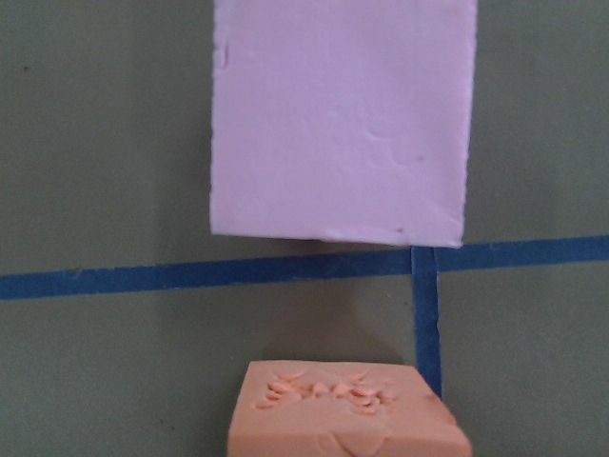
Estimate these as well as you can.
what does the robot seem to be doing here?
probably handling or lining up blocks
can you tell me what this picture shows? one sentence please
a pink block and an orange block with carved marks are on a grey surface with strips of blue tape.
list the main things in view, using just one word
blocks
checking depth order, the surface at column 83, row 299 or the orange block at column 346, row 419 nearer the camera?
The orange block at column 346, row 419.
